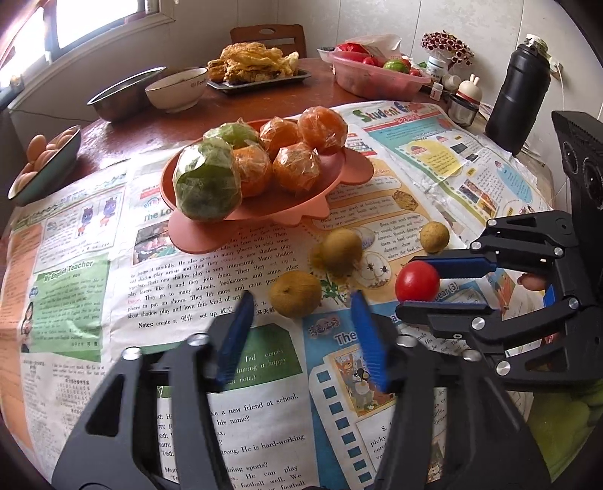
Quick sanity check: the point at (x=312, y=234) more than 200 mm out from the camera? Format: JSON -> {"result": false}
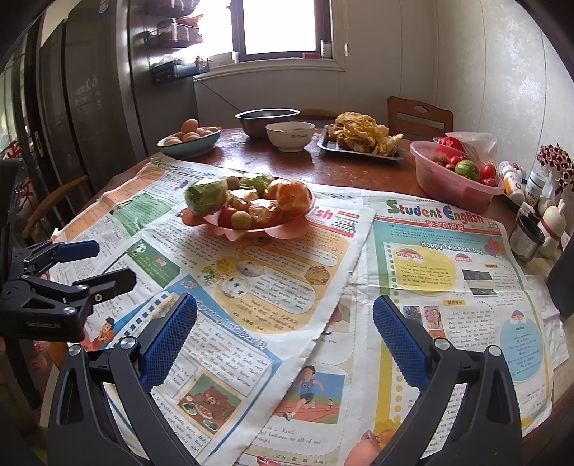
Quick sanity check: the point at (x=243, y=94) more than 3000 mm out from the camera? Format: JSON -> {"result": false}
